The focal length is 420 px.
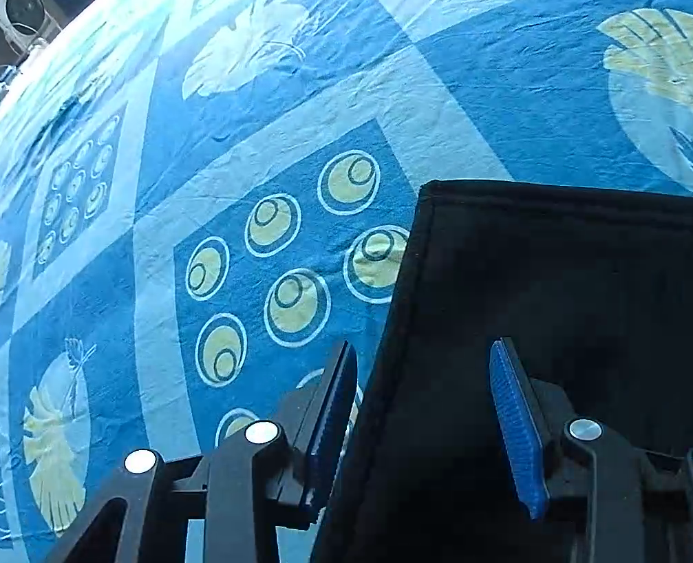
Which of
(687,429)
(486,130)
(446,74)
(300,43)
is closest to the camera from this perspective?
(687,429)

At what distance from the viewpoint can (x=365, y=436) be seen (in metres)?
0.141

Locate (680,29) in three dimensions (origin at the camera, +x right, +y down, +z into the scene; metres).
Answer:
(0.180, -0.141, 0.147)

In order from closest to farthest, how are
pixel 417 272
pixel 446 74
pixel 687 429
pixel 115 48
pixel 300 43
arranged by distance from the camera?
1. pixel 687 429
2. pixel 417 272
3. pixel 446 74
4. pixel 300 43
5. pixel 115 48

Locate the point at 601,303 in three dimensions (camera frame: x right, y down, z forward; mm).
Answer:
(86, 9, 124)

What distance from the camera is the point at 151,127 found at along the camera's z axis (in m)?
0.319

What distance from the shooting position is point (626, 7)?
16.7cm

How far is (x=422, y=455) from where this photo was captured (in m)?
0.133

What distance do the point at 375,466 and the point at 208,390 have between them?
0.308 ft

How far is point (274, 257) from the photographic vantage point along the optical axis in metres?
0.202

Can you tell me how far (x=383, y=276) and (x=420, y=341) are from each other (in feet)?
0.120

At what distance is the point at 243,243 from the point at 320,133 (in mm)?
72

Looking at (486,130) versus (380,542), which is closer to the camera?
(380,542)

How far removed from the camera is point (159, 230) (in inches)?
10.00

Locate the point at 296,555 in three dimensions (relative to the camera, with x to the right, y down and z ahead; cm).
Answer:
(-2.6, 11.2, 14.6)

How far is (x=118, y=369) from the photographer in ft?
0.748

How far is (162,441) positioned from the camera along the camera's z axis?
195 mm

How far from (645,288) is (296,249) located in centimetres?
14.9

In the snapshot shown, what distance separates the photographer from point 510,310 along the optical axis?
0.453 ft

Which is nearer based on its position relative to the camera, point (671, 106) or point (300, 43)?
point (671, 106)

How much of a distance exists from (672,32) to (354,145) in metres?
0.194

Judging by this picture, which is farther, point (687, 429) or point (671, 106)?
point (671, 106)

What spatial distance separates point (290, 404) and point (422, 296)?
74 mm
